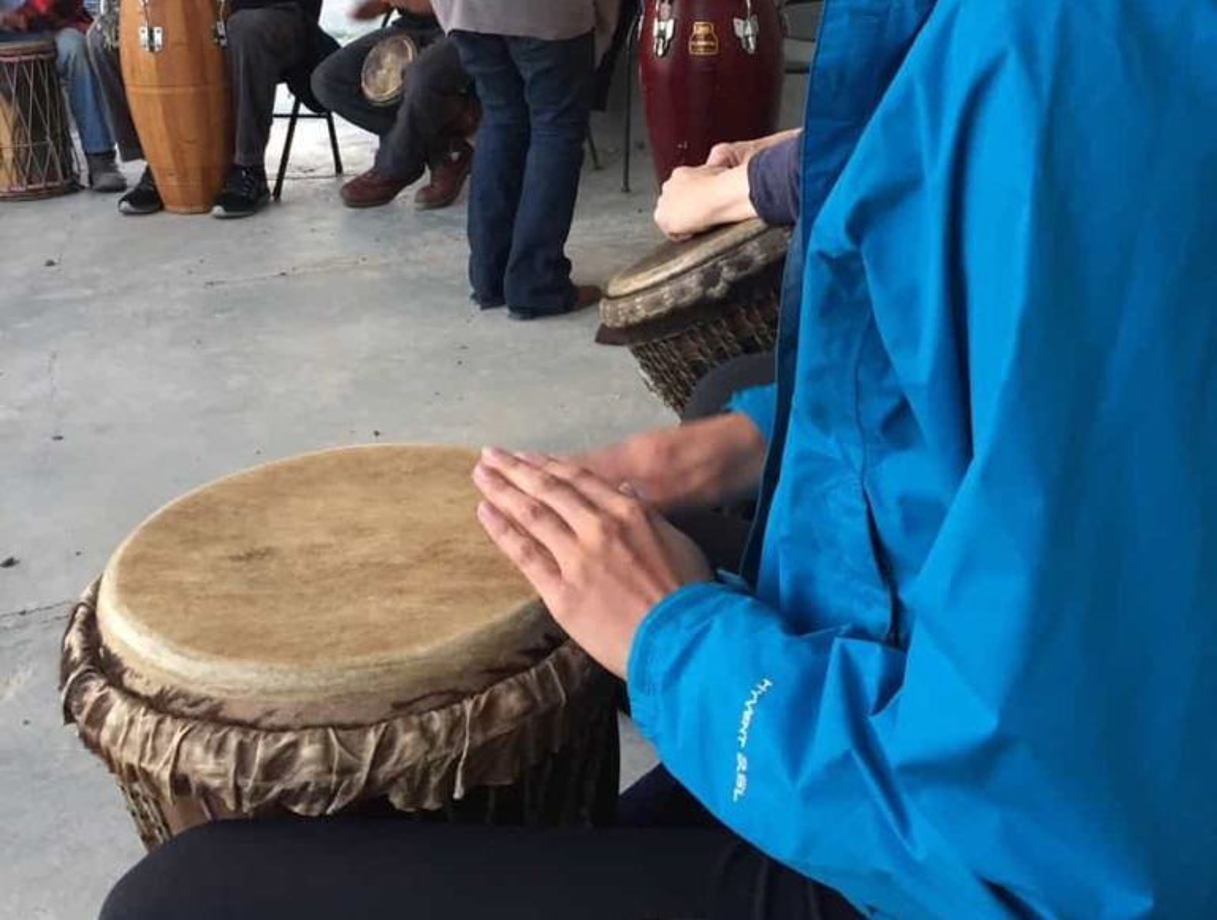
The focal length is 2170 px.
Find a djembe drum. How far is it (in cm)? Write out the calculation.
Pixel: (333, 654)
Opposite edges: (72, 621), (614, 692)
Span in the image = √((614 − 72)² + (692 − 621)²) = 547 px
Actual span ≈ 40.6 cm
Distance from the camera = focal length × actual span ÷ span in the image = 2170 × 40.6 ÷ 547 = 161.1 cm
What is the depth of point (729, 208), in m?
2.374
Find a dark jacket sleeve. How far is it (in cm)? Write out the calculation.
Pixel: (777, 181)
Opposite edges: (772, 225), (782, 141)
Span in the image = √((782 − 772)² + (225 − 141)²) = 85 px
Actual span ≈ 8.8 cm
Distance from the camera = focal length × actual span ÷ span in the image = 2170 × 8.8 ÷ 85 = 224.7 cm
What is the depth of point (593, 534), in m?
1.496
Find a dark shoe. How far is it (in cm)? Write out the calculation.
Pixel: (577, 304)
Opposite edges: (507, 317), (602, 293)
Span in the image = √((602 − 507)² + (317 − 293)²) = 98 px
Actual span ≈ 19.5 cm
Distance from the camera = focal length × actual span ÷ span in the image = 2170 × 19.5 ÷ 98 = 431.8 cm
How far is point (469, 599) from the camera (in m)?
1.636
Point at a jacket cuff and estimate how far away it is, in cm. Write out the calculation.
Pixel: (661, 648)
Opposite edges: (631, 718), (696, 581)
Span in the image = √((696 − 631)² + (718 − 581)²) = 152 px
Actual span ≈ 9.7 cm
Distance from the camera = focal length × actual span ÷ span in the image = 2170 × 9.7 ÷ 152 = 138.5 cm
